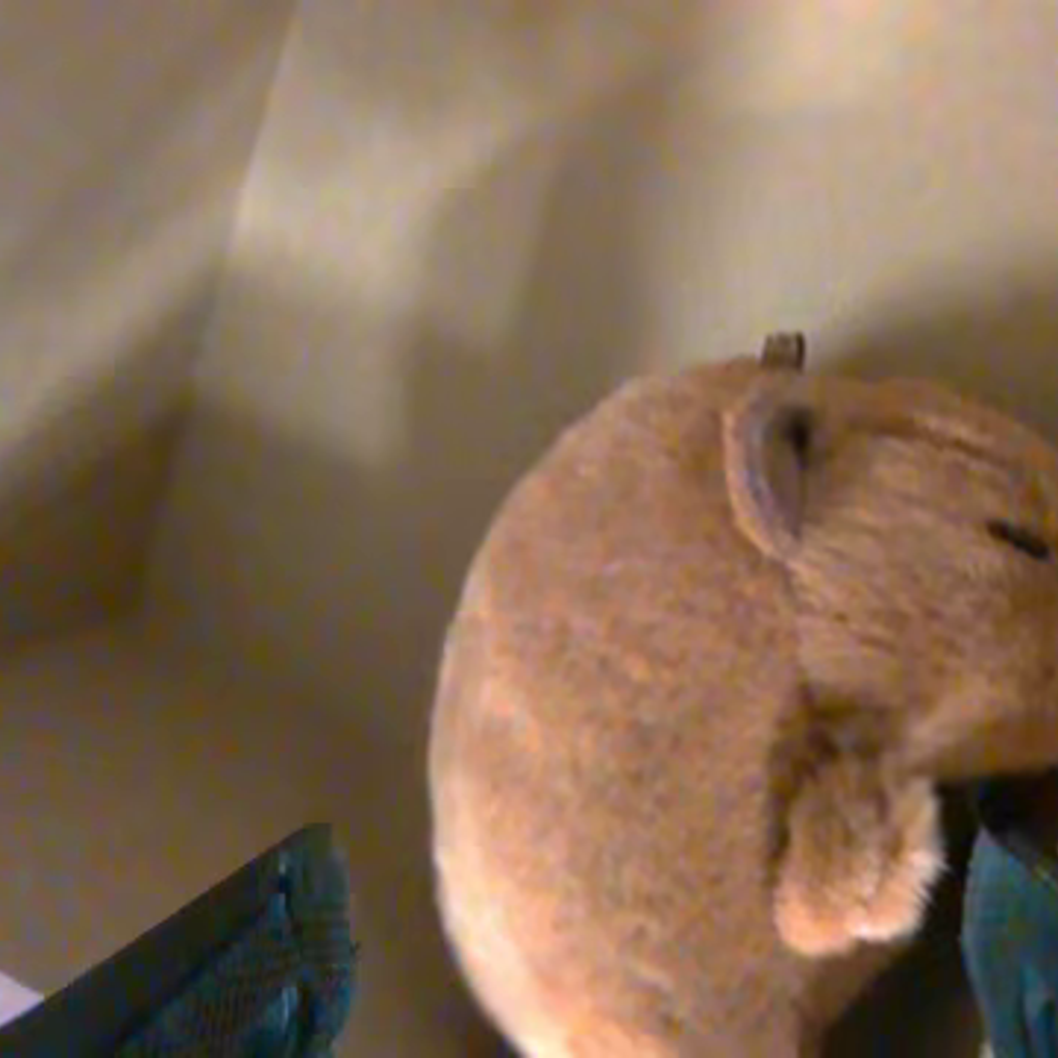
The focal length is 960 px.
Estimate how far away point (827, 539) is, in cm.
11.2
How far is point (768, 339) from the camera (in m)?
0.161
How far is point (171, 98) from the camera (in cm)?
16.8
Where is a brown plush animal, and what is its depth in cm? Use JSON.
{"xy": [812, 606], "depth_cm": 11.2}
